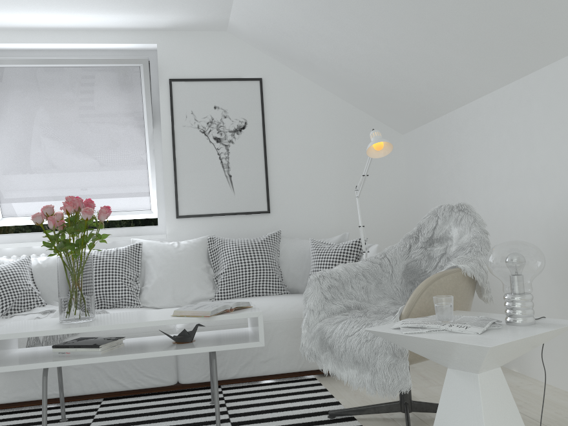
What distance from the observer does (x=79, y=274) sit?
2696mm

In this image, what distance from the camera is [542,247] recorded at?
297cm

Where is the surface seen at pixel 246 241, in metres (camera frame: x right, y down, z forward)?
(-0.26, 0.20, 3.99)

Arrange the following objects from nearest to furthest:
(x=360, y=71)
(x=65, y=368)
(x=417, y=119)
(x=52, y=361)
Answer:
(x=52, y=361), (x=65, y=368), (x=360, y=71), (x=417, y=119)

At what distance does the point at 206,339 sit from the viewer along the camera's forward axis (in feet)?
9.20

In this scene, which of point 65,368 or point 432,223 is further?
point 65,368

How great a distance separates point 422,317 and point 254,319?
95 cm

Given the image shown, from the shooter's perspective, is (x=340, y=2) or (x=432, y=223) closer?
(x=432, y=223)

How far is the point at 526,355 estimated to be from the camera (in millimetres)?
3170

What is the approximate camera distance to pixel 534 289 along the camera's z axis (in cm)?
306

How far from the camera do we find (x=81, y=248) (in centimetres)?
267

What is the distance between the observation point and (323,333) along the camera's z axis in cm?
253

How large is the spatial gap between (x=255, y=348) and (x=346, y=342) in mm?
1062

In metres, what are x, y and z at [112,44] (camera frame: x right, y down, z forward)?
(-1.30, -1.28, 4.35)

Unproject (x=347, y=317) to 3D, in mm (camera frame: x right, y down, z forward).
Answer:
(280, 459, 2534)

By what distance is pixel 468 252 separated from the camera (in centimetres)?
253

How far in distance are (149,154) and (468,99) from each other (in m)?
2.46

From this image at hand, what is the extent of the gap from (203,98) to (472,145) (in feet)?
6.69

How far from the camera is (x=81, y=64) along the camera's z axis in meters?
4.18

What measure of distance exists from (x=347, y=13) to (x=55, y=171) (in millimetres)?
2625

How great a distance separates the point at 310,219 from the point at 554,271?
2.03 m

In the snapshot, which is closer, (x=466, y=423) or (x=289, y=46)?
(x=466, y=423)

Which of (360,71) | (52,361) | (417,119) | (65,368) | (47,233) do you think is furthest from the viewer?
(417,119)
